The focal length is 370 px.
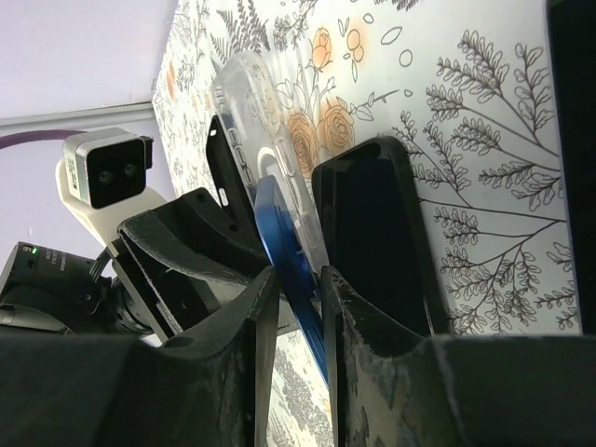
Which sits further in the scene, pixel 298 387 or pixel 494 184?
pixel 298 387

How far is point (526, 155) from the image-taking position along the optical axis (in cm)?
10.0

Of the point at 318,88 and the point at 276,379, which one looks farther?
the point at 276,379

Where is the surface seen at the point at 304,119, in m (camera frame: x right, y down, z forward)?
(0.002, -0.060, 0.202)

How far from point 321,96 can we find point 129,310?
195 mm

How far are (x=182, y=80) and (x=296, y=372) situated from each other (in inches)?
13.99

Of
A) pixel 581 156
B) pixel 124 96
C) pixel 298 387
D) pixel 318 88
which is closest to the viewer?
pixel 581 156

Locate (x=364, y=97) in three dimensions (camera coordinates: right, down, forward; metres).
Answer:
(0.027, -0.055, 0.154)

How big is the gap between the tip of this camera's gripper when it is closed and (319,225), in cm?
4.0

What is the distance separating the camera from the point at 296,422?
0.38 meters

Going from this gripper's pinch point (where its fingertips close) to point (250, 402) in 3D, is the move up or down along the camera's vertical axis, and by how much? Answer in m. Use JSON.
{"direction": "down", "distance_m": 0.025}

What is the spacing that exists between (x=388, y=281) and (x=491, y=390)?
0.415 ft

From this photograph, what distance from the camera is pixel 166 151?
0.71 metres

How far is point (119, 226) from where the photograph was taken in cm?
21.2

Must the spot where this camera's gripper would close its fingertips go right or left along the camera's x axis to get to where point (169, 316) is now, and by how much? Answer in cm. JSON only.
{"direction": "left", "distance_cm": 7.7}

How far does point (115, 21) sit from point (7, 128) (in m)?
0.41

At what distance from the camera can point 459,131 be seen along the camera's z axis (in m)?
0.12

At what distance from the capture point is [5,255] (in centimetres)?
67.0

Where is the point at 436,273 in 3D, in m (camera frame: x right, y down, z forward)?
(0.052, 0.018, 0.141)

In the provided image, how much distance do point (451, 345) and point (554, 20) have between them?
0.08 metres

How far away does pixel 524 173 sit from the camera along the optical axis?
0.10m

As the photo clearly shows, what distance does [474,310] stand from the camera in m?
0.13

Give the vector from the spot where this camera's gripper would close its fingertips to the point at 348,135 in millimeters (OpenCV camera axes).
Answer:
(24, -62, 21)

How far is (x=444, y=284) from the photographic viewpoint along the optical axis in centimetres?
14.0

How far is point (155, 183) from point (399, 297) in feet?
2.39

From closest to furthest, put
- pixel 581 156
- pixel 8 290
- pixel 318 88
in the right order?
pixel 581 156, pixel 318 88, pixel 8 290

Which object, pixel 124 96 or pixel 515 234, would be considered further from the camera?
pixel 124 96
